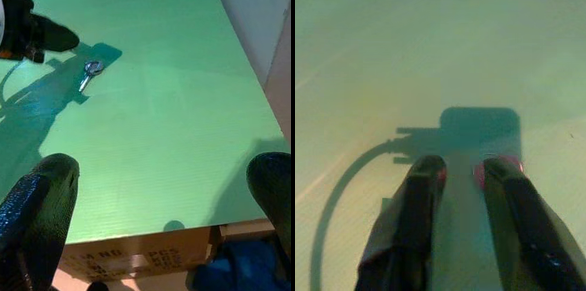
depth at the surface at (95, 150):
0.281 metres.
the key at pixel (93, 68) range from camera:
0.347 metres.
true distance the surface at (255, 113) to the key at pixel (93, 68):
0.199 metres.
the surface at (255, 113) depth estimate:
0.276 metres.
range to the surface at (98, 194):
0.253 metres.
measured depth of the surface at (195, 83):
0.312 metres.
the surface at (39, 47) depth (from camera):
0.272 metres.
the surface at (285, 79) depth:
0.298 metres.
